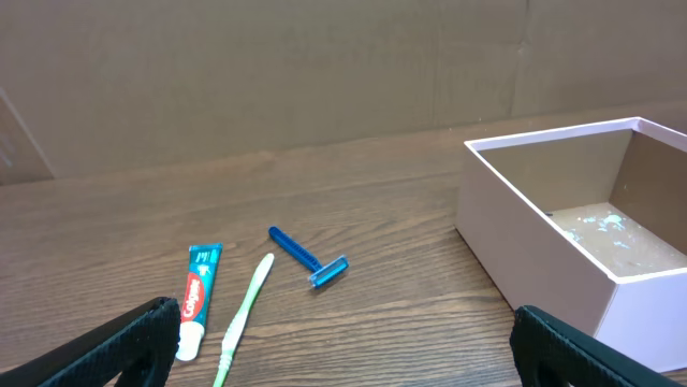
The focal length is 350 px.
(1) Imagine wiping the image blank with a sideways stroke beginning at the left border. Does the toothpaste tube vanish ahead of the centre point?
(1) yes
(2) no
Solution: (1)
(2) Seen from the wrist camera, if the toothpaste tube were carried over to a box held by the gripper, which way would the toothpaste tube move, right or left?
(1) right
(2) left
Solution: (1)
